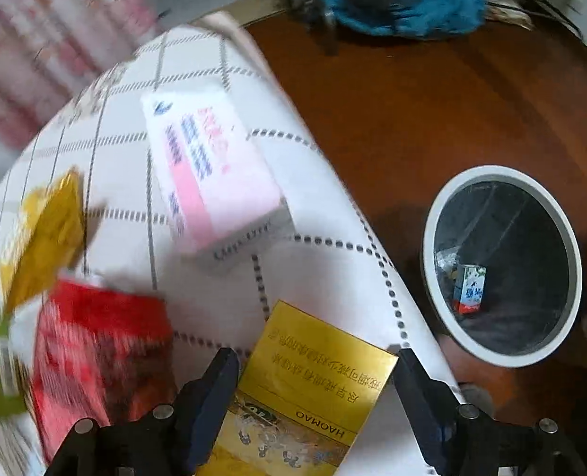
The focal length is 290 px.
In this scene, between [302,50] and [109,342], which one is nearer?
[109,342]

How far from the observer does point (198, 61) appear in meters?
0.187

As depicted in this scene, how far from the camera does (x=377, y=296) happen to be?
0.121 m

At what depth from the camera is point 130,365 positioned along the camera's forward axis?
8.5 centimetres

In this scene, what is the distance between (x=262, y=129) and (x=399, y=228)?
0.473 metres

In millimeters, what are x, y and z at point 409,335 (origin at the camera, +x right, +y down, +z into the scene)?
(50, 42, 114)

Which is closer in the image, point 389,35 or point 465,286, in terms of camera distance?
point 465,286

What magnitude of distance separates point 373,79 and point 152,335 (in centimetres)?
80.8

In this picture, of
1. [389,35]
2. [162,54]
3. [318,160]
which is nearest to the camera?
[318,160]

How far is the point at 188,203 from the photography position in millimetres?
109

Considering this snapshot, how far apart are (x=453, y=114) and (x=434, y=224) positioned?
1.752 feet

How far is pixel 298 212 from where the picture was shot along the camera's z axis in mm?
138

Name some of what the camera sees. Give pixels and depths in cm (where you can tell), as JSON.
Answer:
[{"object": "worktop", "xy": [318, 279], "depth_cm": 12.7}, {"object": "brown floor", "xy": [459, 99], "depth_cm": 64.6}, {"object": "small carton", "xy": [469, 288], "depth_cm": 45.5}, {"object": "white-rimmed bin", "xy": [573, 279]}, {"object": "red can", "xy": [95, 359], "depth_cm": 7.6}, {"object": "yellow snack bag", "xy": [46, 236]}]

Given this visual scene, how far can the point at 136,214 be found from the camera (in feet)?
0.502

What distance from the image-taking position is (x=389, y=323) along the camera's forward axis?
117 mm

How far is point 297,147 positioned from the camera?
14.9 cm

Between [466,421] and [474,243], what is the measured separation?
1.587 ft

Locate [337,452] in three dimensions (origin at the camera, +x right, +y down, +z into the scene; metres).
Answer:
(0.015, 0.075, 0.082)
